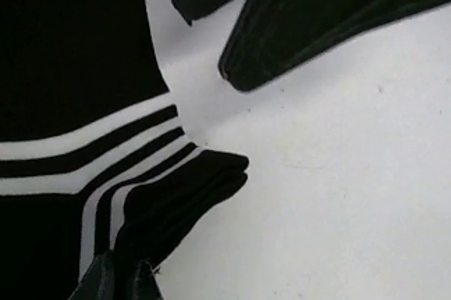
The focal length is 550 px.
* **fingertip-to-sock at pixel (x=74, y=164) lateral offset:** Left by 1.8 centimeters.
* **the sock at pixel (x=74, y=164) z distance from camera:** 17.0 centimeters.
